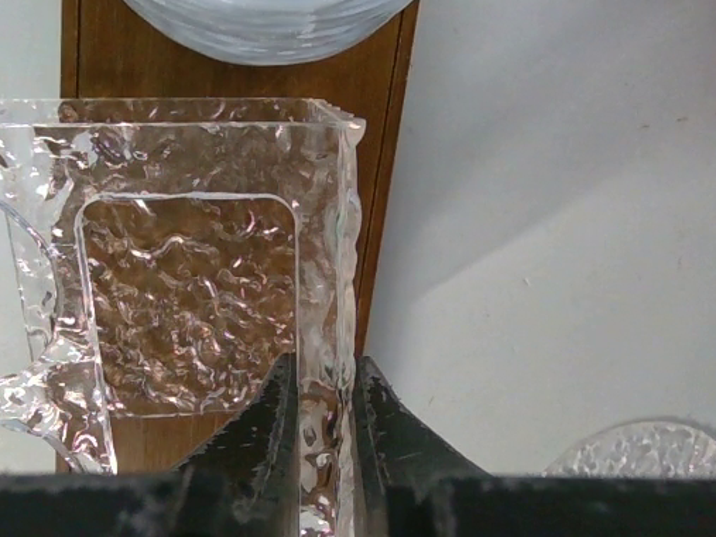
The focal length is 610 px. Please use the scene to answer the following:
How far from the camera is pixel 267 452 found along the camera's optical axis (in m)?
0.08

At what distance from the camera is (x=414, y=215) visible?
22.5cm

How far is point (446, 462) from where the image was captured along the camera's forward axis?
8.2cm

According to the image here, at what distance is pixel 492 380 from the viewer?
249 mm

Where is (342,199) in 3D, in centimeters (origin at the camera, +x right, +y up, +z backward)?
(-0.3, 1.3, -12.2)

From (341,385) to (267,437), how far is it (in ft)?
0.10

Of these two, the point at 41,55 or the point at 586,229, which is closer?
the point at 41,55

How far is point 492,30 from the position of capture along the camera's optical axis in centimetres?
21.2

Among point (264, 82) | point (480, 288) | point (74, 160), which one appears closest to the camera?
point (74, 160)

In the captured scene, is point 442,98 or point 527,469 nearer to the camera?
point 442,98

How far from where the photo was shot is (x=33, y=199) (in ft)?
0.40

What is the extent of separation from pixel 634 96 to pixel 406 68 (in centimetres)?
9.7

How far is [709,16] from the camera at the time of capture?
0.22 metres

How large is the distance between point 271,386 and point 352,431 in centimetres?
2.7

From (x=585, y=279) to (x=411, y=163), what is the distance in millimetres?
85

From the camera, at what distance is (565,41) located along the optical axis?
218 millimetres

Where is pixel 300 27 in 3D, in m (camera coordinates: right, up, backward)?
(-0.011, 0.044, -0.114)

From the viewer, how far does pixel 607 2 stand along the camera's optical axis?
21.6cm

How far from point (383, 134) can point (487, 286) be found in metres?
0.08

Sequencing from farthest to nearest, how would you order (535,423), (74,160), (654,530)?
1. (535,423)
2. (74,160)
3. (654,530)

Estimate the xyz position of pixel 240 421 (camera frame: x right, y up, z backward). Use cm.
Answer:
(-1.9, -2.5, -9.7)

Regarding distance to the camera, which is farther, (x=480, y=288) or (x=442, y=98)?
(x=480, y=288)

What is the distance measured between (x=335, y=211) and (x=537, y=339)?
0.499 ft
